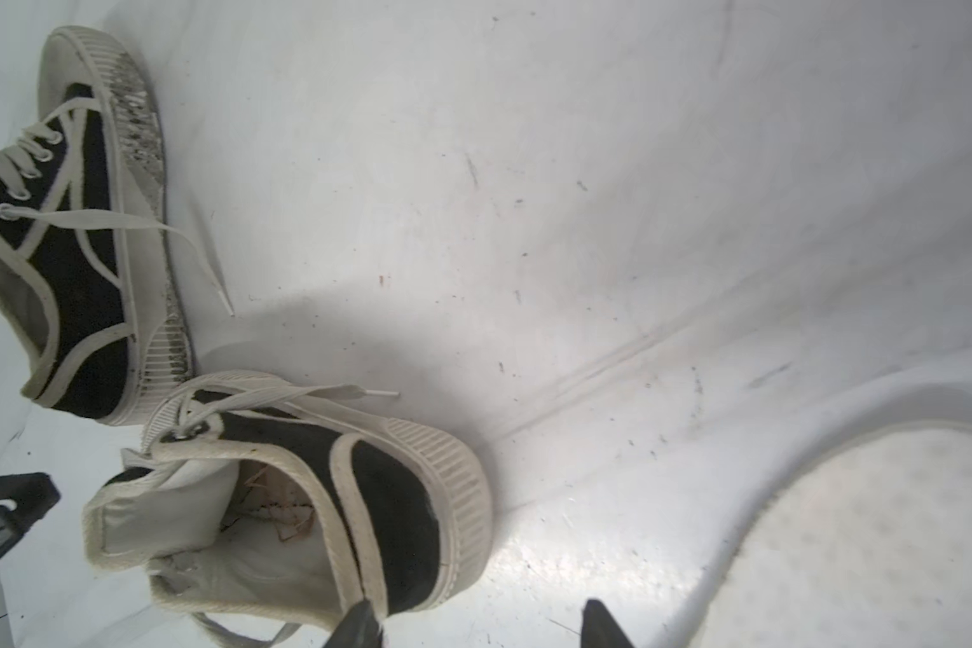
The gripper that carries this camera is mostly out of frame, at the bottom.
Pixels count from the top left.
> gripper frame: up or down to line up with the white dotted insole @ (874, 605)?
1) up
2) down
2) down
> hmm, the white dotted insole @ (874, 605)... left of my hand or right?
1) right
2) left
1) right
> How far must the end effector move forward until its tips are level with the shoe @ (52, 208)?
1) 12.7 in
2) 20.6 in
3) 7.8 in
3) 7.8 in
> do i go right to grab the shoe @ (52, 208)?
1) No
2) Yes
1) No
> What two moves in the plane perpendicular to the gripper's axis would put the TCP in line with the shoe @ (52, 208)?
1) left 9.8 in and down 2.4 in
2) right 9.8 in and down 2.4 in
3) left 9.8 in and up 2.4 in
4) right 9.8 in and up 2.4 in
3) left 9.8 in and up 2.4 in
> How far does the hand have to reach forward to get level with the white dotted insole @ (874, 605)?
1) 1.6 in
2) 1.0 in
1) 1.6 in
